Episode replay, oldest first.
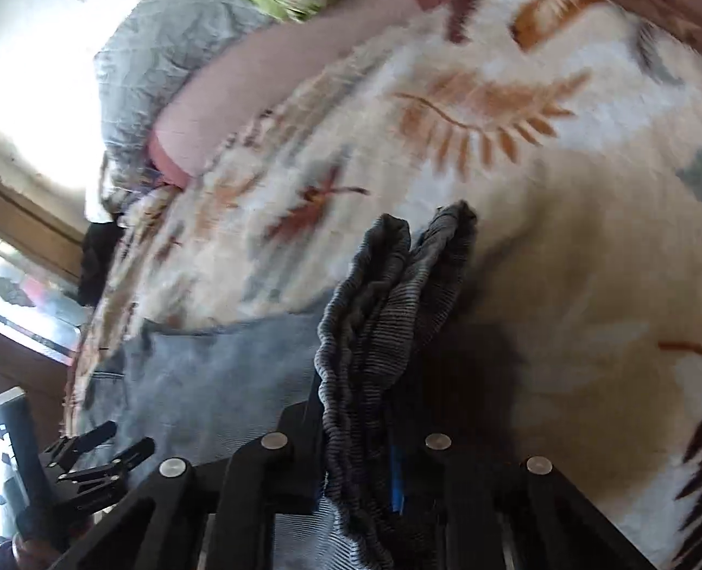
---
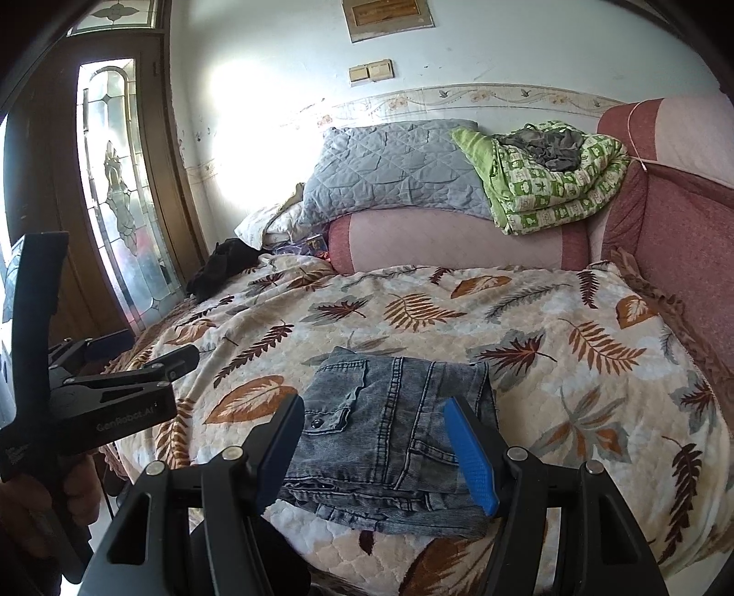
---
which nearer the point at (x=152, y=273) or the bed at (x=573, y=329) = bed at (x=573, y=329)
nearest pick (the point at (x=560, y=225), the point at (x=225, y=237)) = point at (x=560, y=225)
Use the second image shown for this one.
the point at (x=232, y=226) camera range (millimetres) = 1277
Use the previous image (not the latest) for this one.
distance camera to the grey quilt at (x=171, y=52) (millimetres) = 462
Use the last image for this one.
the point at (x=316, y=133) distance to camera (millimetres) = 933
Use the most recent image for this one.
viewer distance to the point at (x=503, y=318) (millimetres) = 491
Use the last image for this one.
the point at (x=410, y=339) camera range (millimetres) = 493
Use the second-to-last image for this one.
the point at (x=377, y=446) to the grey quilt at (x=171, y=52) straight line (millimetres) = 717
